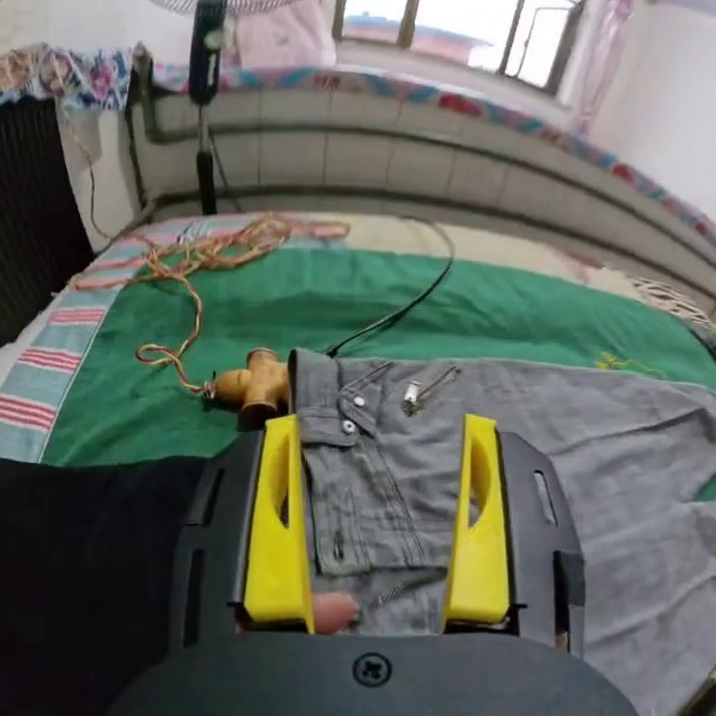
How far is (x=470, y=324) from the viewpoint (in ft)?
1.489

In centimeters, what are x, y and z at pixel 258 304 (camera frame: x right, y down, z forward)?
(-13.2, -7.4, 42.4)

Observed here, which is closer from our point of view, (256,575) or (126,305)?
(256,575)

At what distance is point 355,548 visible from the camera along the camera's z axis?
20.5 centimetres

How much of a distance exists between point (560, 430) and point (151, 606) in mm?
422

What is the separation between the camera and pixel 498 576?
5.7 cm

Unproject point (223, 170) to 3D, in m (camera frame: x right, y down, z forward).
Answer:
(-0.448, -0.645, 0.967)

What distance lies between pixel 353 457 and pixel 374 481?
2.8 centimetres

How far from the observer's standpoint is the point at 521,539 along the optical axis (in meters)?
0.065

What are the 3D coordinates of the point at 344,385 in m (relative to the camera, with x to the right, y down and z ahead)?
(-0.013, 0.025, 0.303)

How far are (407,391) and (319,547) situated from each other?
176 millimetres

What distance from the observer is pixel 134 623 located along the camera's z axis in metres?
0.141

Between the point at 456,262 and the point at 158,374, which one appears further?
the point at 456,262

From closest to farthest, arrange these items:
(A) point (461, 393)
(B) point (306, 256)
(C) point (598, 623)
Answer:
1. (C) point (598, 623)
2. (A) point (461, 393)
3. (B) point (306, 256)

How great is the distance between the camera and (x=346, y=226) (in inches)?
25.12

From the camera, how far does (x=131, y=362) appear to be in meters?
0.342

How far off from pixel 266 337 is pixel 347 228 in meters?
0.341

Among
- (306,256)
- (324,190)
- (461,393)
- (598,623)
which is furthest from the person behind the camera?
(324,190)

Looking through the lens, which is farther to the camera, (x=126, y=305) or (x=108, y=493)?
(x=126, y=305)

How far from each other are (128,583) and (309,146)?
115.0 centimetres

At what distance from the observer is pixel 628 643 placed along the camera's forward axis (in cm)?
15.0

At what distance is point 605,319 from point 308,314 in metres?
0.545

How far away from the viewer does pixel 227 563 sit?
2.47 inches
